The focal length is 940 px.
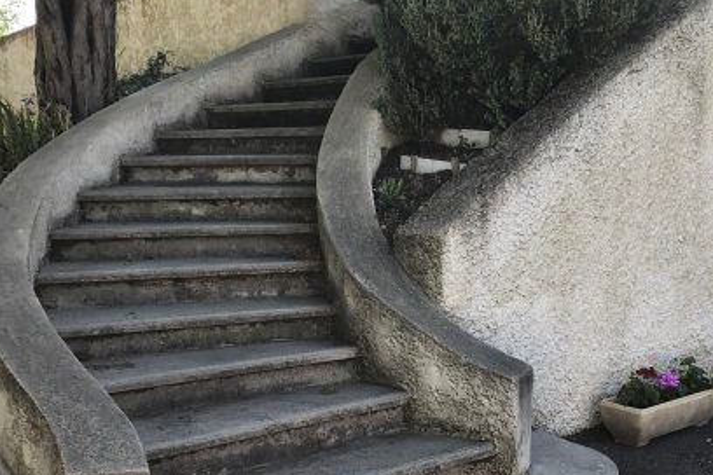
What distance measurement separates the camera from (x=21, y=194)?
5.09 meters

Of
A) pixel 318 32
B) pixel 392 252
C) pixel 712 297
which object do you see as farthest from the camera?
pixel 318 32

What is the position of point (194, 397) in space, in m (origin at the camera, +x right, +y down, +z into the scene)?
(-0.71, 0.71, 4.16)

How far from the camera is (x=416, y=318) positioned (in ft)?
14.1

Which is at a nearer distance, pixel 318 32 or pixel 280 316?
pixel 280 316

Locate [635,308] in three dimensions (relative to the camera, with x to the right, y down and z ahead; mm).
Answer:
(1566, 398, 5228)

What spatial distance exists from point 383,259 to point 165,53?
18.5 feet

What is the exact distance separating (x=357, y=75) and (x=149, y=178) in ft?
4.94

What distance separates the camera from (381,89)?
585cm

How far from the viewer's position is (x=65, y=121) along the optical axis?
255 inches

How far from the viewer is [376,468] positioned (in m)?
3.84

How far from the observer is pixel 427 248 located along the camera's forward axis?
178 inches

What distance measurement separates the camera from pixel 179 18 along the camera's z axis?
9.38m

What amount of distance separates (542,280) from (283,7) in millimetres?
4166

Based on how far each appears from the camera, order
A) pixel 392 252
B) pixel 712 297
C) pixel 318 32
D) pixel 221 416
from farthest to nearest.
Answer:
pixel 318 32 > pixel 712 297 > pixel 392 252 > pixel 221 416

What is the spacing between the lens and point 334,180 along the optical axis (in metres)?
5.26

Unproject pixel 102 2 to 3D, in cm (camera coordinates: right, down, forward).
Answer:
(-178, -165, 666)

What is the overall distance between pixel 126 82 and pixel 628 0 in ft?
15.7

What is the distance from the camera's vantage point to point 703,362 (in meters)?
5.65

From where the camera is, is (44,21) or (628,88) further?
(44,21)

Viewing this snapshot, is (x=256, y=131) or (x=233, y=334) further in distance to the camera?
(x=256, y=131)

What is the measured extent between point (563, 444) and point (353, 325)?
1169 mm

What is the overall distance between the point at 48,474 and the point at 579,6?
3.45 m
